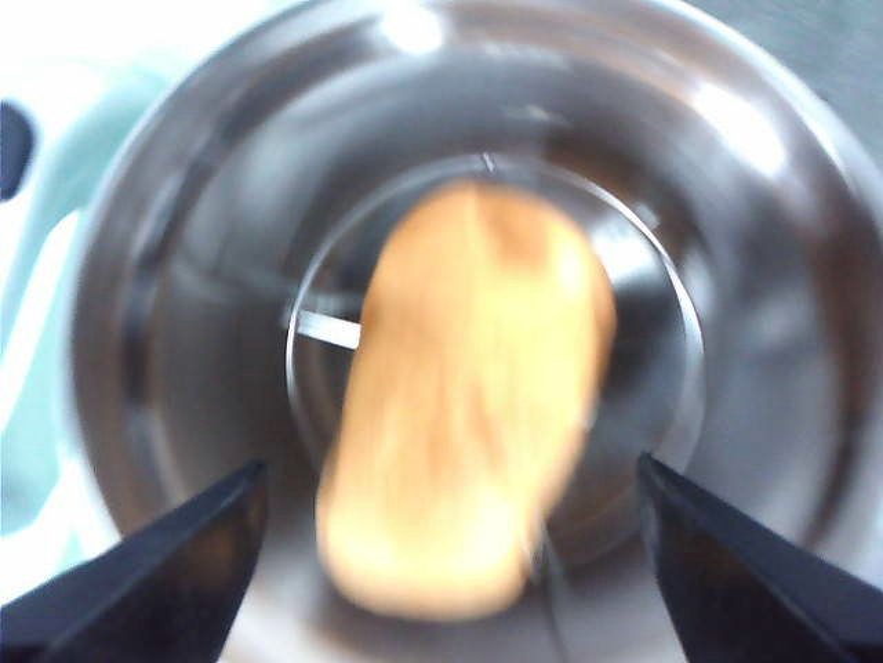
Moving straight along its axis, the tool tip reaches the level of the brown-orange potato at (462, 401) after 0.01 meters.
